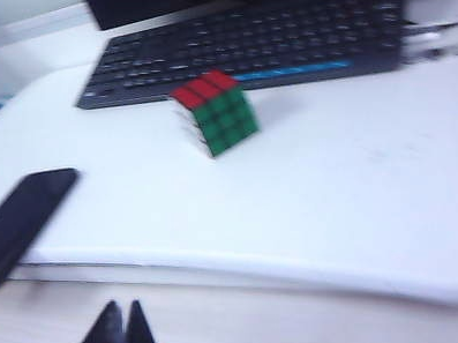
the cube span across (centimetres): 5.6
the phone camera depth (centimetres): 52.2
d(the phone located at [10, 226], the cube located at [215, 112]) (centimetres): 23.3
